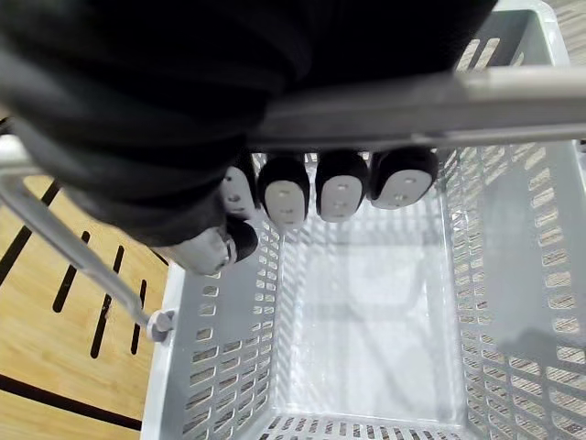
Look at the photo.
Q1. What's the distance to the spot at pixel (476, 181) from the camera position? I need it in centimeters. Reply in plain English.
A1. It's about 26.2 cm away.

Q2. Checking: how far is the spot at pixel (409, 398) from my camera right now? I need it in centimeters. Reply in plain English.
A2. It's roughly 29.9 cm from the lens.

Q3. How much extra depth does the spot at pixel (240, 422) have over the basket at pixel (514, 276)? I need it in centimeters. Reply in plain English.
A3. 4.1 cm.

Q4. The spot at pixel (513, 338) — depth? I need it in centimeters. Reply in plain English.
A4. Somewhere near 20.9 cm.

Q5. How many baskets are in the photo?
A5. Just one.

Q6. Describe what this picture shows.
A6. A black robotic hand with pale pads on its fingertips is holding a light metal or plastic bar above a light grey plastic basket with slotted sides. The basket looks empty, and bright light casts shadows inside it. To the left is a light wooden surface with dark slots.

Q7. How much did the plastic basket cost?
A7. The photo doesn't show a price, so I can't tell what the basket cost.

